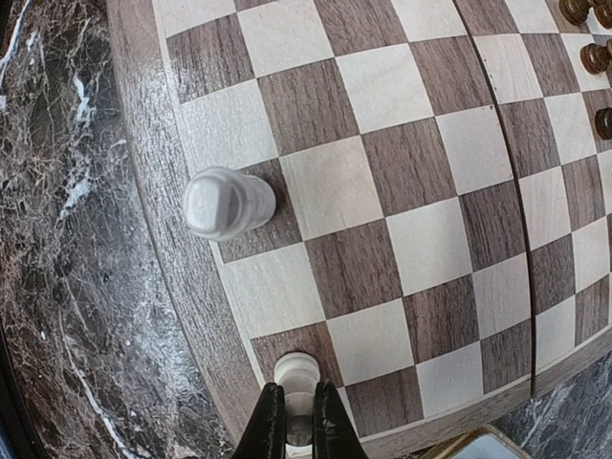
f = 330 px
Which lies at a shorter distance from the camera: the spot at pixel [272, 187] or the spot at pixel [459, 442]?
The spot at pixel [272, 187].
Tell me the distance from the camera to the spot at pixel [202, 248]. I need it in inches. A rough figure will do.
5 inches.
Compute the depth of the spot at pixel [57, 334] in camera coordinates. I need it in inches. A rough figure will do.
6 inches.
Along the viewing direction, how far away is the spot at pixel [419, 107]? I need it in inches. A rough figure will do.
4 inches.
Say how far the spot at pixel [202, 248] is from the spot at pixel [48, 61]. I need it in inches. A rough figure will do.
6 inches.
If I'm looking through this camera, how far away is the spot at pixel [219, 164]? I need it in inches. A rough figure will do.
4 inches.
